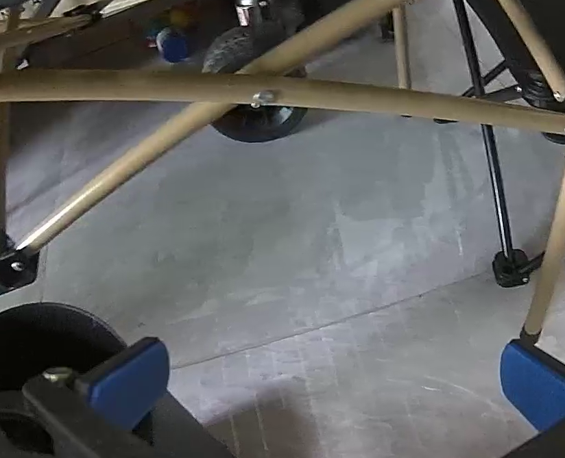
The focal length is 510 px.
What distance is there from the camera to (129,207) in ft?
2.57

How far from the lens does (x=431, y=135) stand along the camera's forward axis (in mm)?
748

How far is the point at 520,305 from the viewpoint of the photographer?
538mm

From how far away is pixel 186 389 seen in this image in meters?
0.57

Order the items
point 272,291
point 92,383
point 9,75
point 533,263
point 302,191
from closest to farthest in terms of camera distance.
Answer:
point 92,383 < point 9,75 < point 533,263 < point 272,291 < point 302,191

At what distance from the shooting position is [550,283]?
417 mm

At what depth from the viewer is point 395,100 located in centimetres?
24.8

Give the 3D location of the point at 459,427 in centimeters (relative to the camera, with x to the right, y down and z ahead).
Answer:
(17.6, 20.4, 46.8)

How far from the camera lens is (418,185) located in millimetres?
688

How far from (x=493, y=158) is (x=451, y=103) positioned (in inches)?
13.58

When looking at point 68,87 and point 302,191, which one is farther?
point 302,191

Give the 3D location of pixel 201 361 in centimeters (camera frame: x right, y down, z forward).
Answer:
(-9.8, 15.6, 58.5)

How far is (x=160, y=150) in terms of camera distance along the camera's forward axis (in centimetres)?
26.4

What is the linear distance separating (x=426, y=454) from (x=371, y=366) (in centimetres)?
11.7

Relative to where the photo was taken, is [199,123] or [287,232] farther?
[287,232]

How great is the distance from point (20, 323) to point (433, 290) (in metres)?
0.44

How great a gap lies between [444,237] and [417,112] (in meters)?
0.40

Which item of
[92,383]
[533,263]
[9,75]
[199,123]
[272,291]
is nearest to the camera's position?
[92,383]

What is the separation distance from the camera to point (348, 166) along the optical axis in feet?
2.43

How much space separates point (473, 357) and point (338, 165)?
1.154 feet

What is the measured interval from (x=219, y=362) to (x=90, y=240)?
31.5cm

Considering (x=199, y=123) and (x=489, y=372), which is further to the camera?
(x=489, y=372)

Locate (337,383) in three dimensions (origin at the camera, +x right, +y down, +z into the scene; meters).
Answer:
(0.057, 0.167, 0.533)
